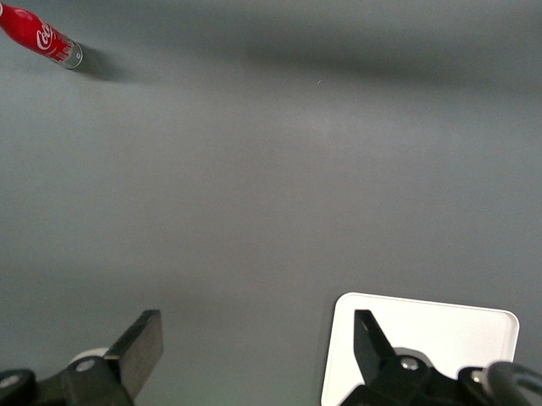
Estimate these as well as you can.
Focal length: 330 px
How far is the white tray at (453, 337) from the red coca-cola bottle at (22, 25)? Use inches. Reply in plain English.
Somewhere around 36.2 inches.
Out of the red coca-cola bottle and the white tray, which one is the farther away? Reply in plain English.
The white tray lies farther out.
